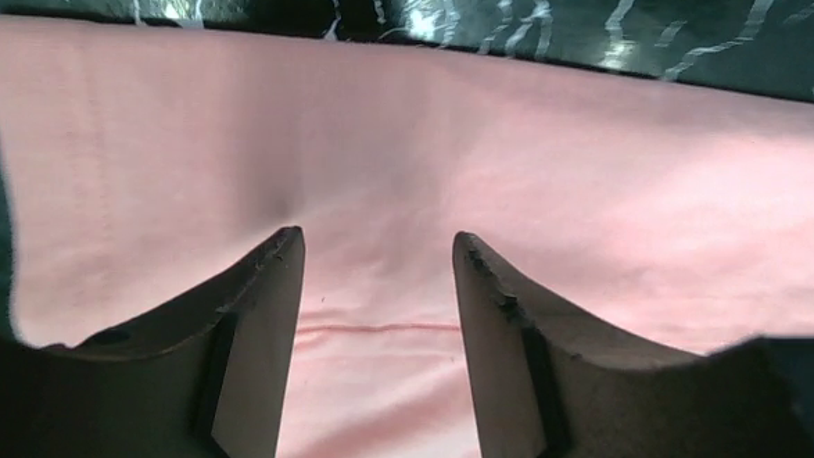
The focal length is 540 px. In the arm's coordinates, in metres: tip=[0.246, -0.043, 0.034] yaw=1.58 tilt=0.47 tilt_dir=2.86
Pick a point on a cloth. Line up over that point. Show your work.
Cloth: pixel (158, 149)
Where the gripper would land: (368, 211)
Gap right in the picture ≈ -0.060 m
Gap up in the picture ≈ 0.024 m
Picture right, in the arm's axes = (cos(yaw), sin(yaw)) = (cos(1.58), sin(1.58)) = (-0.009, 1.000)
Picture up, in the arm's axes = (-sin(yaw), cos(yaw)) = (-1.000, -0.009)
Move = gap right * picture right + gap up * picture up = -0.060 * (-0.009, 1.000) + 0.024 * (-1.000, -0.009) = (-0.023, -0.060) m
New position = tip + move = (0.246, -0.043) + (-0.023, -0.060) = (0.223, -0.103) m
Length of the move = sqrt((-0.023)^2 + (-0.060)^2) = 0.064 m
Lined up to begin with (within 0.02 m)? 0.064 >= 0.02, so no
